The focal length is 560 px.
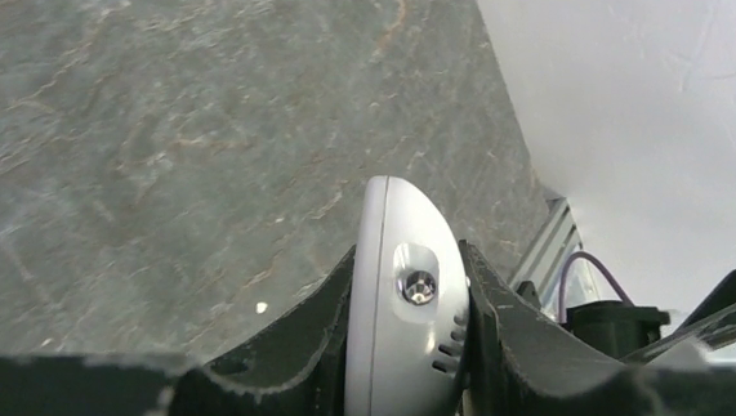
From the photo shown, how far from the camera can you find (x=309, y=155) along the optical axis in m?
0.385

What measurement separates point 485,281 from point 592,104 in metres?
0.656

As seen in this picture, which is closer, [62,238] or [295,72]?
[62,238]

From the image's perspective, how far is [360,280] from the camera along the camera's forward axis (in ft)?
0.297

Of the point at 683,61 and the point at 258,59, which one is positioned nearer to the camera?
the point at 258,59

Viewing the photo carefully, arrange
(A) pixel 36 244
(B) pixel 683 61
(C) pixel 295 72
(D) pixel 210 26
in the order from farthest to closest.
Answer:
(B) pixel 683 61 → (C) pixel 295 72 → (D) pixel 210 26 → (A) pixel 36 244

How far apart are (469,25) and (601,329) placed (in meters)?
0.370

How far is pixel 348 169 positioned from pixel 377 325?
329 millimetres

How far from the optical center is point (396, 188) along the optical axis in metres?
0.094

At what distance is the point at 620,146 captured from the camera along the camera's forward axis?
697mm

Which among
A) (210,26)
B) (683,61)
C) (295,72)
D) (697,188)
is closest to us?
(210,26)

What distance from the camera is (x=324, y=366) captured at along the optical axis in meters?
0.079

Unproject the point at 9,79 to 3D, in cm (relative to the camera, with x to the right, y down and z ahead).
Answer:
(-15.2, -5.6, 25.0)

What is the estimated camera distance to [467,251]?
0.453ft

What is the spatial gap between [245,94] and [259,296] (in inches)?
4.86

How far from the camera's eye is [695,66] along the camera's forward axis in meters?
0.612

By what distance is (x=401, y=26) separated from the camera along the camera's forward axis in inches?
19.92

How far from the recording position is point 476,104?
60.2 cm

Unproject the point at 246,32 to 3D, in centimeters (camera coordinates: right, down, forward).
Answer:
(-7.7, -11.2, 35.9)

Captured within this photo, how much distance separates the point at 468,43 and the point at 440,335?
1.883 feet

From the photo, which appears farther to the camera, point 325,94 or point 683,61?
point 683,61

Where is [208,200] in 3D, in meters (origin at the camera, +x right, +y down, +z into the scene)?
(-0.087, -0.005, 0.316)

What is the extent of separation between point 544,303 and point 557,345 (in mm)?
595
